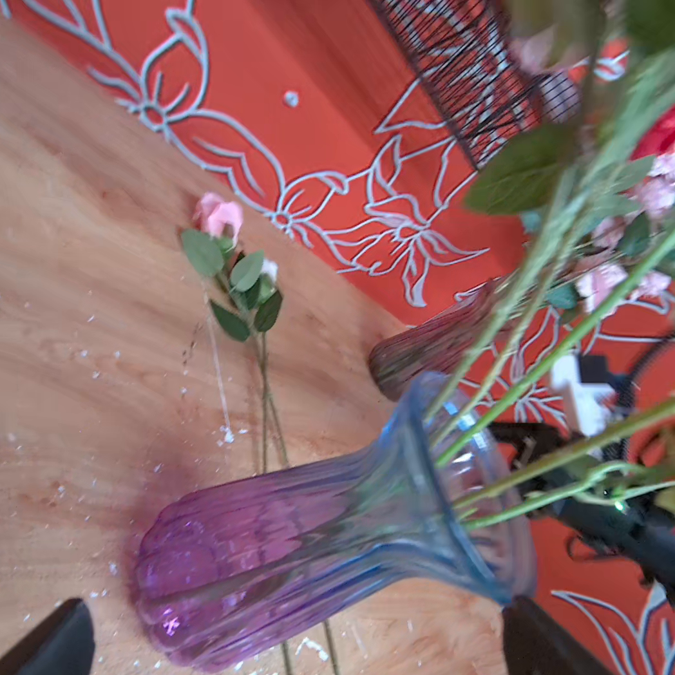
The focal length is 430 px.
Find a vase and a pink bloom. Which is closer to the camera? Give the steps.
Vase: at (274, 549), depth: about 22.9 cm
Pink bloom: at (218, 213), depth: about 48.1 cm
Comparison: 22.9 < 48.1
Answer: vase
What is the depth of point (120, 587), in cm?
27.8
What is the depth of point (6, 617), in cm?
22.8
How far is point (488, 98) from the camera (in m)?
0.585
